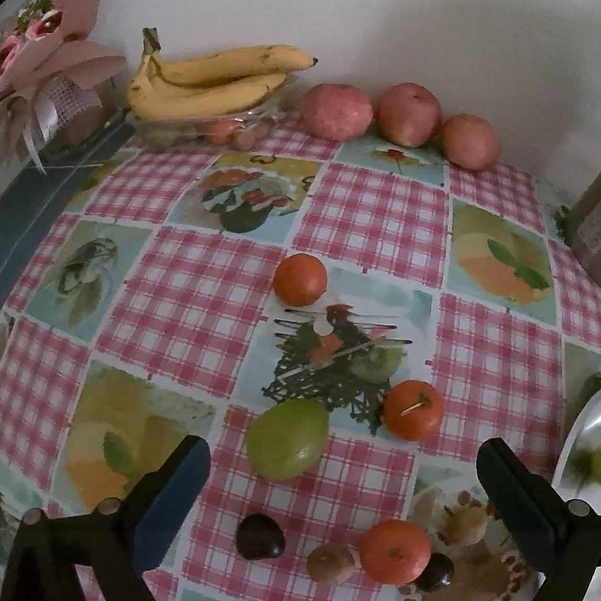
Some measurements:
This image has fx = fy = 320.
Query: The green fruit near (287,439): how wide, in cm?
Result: About 4.9 centimeters
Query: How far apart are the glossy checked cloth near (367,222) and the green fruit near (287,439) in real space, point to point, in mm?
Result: About 187 millimeters
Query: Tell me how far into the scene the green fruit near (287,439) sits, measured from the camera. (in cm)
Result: About 15.7 centimeters
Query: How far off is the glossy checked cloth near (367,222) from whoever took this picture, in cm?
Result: About 25.7 centimeters
